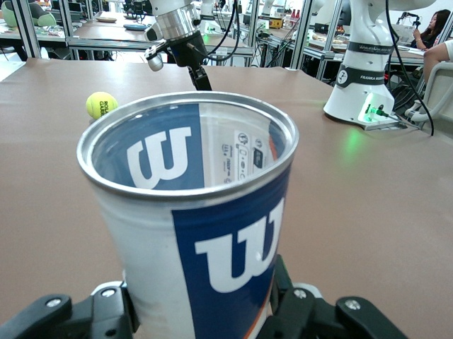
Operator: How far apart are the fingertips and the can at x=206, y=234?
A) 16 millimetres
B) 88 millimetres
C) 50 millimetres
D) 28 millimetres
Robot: B)
